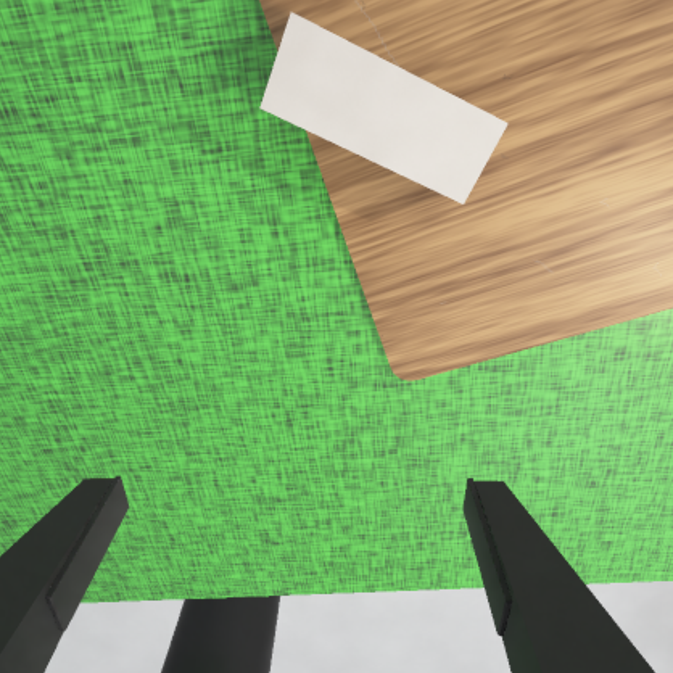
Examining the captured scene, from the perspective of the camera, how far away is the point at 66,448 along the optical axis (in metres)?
0.285

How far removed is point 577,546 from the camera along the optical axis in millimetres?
310

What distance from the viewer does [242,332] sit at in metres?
0.247

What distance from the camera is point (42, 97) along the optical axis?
0.201m

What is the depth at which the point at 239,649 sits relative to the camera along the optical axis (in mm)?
396

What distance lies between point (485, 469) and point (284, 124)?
0.211 metres

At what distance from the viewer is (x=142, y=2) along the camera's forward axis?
18.5 centimetres

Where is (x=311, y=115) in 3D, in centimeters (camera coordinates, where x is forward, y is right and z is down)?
(17.7, -0.9, -7.8)

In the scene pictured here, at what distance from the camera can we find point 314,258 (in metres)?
0.228

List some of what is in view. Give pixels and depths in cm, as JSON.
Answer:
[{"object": "block", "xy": [379, 110], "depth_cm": 17.5}]

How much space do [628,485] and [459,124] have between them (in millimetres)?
232

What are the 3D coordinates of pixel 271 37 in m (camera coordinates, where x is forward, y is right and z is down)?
(0.189, -0.024, -0.113)

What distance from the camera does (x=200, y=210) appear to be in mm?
220

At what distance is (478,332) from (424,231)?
5.8 cm
